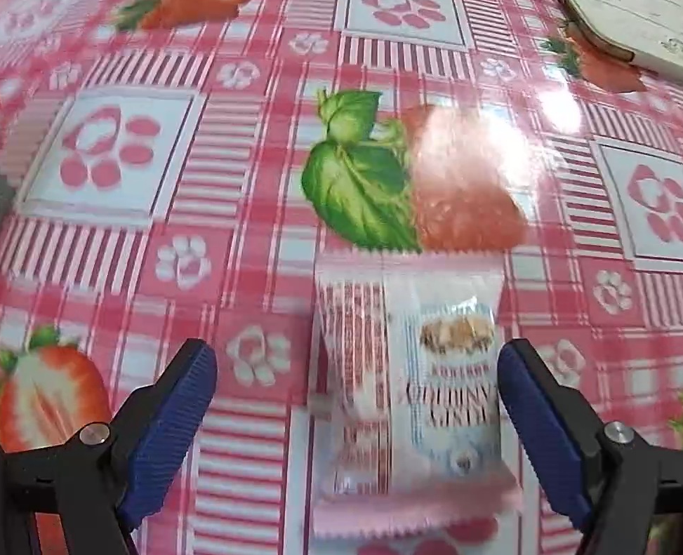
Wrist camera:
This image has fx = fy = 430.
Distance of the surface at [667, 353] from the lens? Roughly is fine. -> 13 cm
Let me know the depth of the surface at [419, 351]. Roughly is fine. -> 11 cm
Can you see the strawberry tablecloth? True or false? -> true
